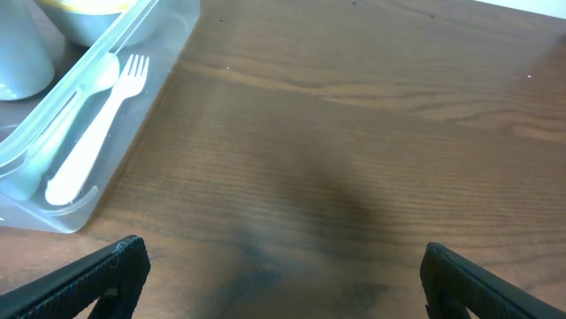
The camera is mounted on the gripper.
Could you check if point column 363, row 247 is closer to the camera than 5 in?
no
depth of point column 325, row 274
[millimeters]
Somewhere near 200 mm.
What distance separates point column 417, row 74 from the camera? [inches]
Estimated at 14.2 in.
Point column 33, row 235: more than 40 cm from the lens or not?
no
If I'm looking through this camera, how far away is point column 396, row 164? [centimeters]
Depth: 26.9 cm.
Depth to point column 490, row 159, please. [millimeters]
Roughly 292 mm.
